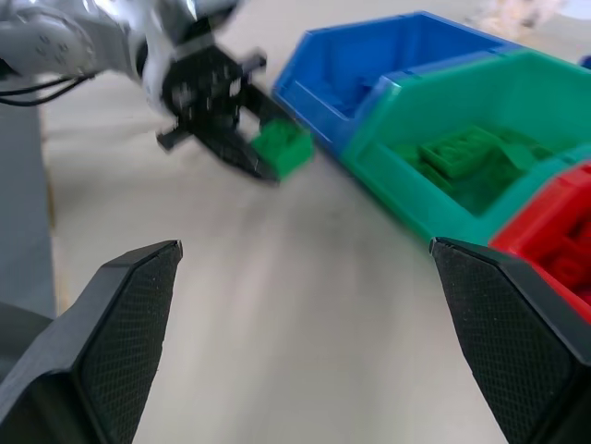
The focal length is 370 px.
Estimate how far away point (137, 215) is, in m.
0.279
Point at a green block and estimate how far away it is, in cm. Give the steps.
Pixel: (282, 143)
Edges: (267, 124), (301, 165)
Size in the image = √((301 - 267)² + (165 - 124)²) = 53 px
Actual size ≈ 3.7 cm
Depth = focal length · actual size / size in the image = 370 · 3.7 / 53 = 25.8 cm
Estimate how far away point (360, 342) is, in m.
0.201
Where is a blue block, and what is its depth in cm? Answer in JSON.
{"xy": [337, 74], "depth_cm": 34.8}
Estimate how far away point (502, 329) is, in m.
0.070
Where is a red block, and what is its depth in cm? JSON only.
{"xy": [548, 233], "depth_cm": 18.3}
